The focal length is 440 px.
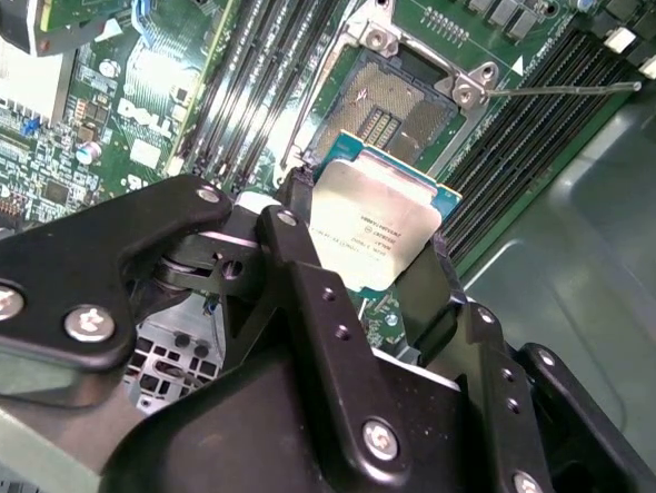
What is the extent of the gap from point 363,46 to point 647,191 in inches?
5.16

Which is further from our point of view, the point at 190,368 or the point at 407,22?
the point at 190,368

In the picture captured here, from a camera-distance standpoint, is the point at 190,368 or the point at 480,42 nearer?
the point at 480,42

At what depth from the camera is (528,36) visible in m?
0.186

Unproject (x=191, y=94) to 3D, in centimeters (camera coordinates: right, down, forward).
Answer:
(-6.3, -7.1, 20.4)

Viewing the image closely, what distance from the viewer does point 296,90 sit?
0.200m

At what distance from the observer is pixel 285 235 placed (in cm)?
10.5

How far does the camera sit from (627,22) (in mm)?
180

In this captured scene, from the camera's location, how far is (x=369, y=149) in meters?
0.143

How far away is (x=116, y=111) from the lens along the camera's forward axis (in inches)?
8.24

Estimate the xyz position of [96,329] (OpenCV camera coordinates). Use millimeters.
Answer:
(-32, 12, 61)

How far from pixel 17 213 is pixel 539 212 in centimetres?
28.1

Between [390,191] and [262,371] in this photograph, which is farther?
[390,191]

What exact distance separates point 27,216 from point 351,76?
194mm

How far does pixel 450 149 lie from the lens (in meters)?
0.214

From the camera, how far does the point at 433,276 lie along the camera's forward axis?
0.460ft

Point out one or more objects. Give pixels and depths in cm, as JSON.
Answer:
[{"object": "cpu", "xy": [380, 215], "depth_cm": 14.3}]

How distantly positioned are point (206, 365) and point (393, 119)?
0.703 ft
